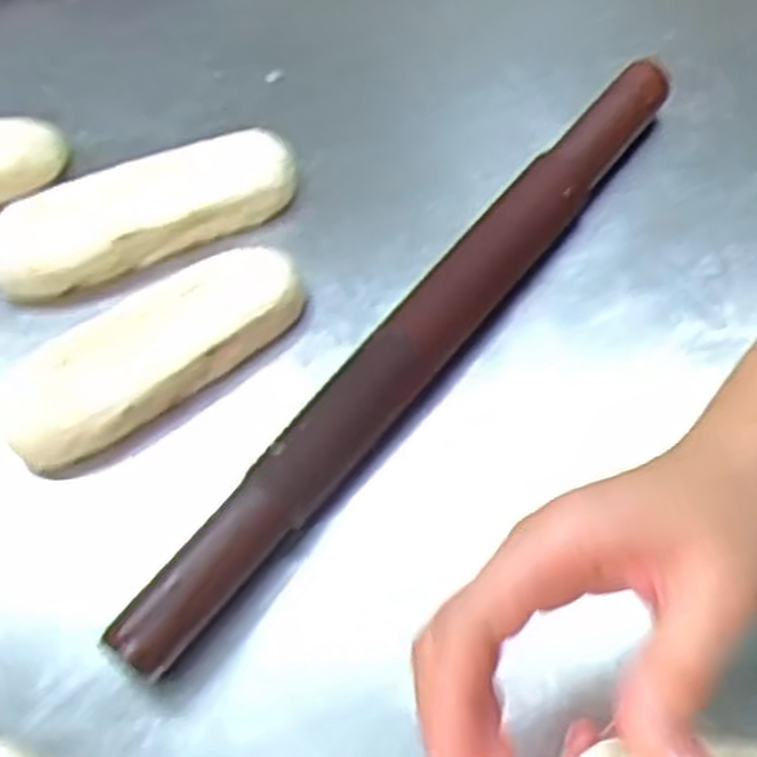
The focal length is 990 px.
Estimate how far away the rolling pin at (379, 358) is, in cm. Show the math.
Edge pixels: (660, 69), (126, 667)
Physical size ≈ 37.4 cm
Apparent size = √((660 − 126)² + (667 − 69)²) = 802 px
Distance from the camera = focal length × physical size ÷ apparent size = 990 × 37.4 ÷ 802 = 46.2 cm
